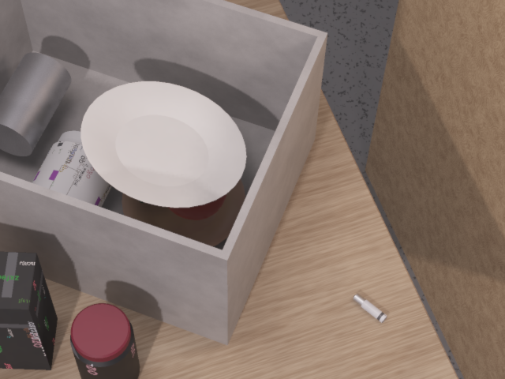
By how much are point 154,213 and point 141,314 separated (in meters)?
0.130

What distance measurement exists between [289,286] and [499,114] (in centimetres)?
44.9

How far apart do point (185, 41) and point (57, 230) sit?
29.3 cm

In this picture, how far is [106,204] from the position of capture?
141.8 centimetres

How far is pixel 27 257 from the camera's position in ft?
3.920

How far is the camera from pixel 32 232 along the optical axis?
126.7 centimetres

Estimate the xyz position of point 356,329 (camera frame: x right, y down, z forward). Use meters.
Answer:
(0.120, 0.162, 1.345)

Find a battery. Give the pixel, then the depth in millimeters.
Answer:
(369,308), 1348 millimeters

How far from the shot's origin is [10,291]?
1.175 metres

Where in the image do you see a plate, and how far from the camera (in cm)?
(163, 144), 131.4 cm

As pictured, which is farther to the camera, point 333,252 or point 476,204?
point 476,204

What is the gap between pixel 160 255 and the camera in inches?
46.90

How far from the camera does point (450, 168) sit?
1870 millimetres

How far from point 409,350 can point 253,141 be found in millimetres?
330

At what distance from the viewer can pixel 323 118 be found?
148.9cm

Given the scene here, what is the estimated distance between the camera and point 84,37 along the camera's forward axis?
1.458 meters

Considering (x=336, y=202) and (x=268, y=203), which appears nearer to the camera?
(x=268, y=203)

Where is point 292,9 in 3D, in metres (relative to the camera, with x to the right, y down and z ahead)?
(0.087, -0.393, 2.533)

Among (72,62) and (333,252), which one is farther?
(72,62)
